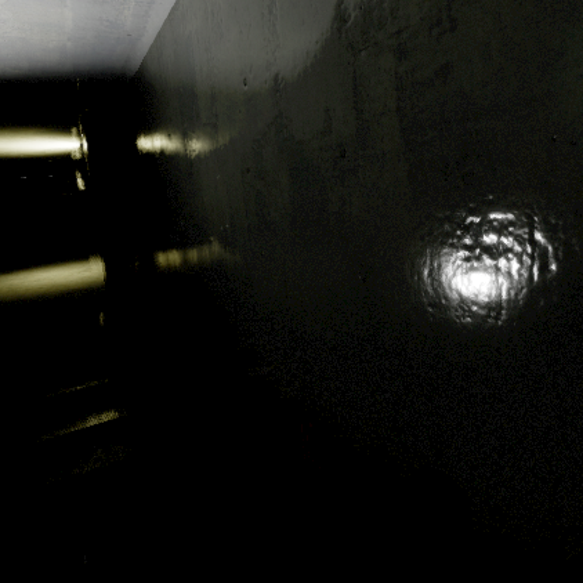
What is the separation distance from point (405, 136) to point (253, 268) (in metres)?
1.63

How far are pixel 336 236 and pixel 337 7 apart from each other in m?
0.88

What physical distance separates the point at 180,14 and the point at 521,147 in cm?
324

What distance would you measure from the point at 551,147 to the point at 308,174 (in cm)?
117

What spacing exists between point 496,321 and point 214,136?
8.09 ft

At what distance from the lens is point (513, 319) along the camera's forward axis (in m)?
1.14

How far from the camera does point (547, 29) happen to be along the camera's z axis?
883 mm

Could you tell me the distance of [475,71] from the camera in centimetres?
107

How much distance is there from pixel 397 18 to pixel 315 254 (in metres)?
1.05

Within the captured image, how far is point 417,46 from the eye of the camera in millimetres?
1226

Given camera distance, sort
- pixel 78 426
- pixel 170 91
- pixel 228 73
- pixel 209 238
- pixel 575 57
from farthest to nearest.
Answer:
pixel 78 426, pixel 170 91, pixel 209 238, pixel 228 73, pixel 575 57

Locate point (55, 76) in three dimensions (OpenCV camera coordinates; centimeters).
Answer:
(-287, -266, 539)

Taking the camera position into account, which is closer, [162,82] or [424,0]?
[424,0]

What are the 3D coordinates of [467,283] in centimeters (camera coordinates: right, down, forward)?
(51, -3, 125)

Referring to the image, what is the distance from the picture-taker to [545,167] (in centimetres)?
96

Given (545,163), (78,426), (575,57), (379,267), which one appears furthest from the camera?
(78,426)

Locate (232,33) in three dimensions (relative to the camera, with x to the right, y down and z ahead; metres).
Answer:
(-0.34, -1.50, 2.45)

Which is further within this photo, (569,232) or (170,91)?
(170,91)

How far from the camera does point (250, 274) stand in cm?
289

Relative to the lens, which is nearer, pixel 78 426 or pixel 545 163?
pixel 545 163

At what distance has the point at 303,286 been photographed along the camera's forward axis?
2229 mm

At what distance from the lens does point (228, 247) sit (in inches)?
126

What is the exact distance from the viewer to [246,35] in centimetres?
228
